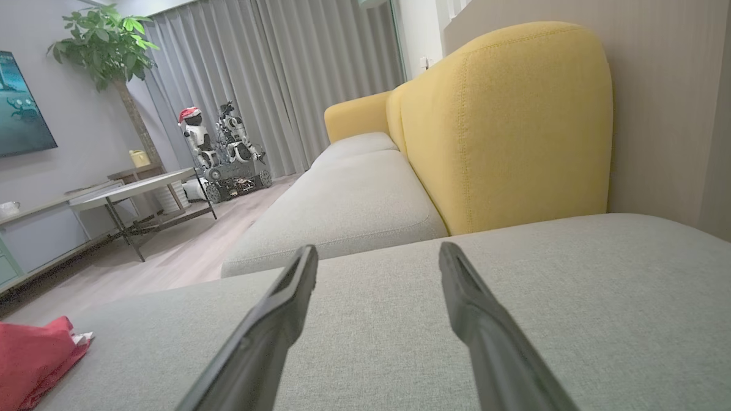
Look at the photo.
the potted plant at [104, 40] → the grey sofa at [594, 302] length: 12.8 ft
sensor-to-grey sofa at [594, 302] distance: 0.9 ft
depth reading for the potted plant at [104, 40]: 9.1 ft
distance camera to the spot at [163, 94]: 12.3 ft
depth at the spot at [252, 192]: 11.0 ft
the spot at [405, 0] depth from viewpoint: 8.4 ft
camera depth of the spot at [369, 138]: 7.8 ft
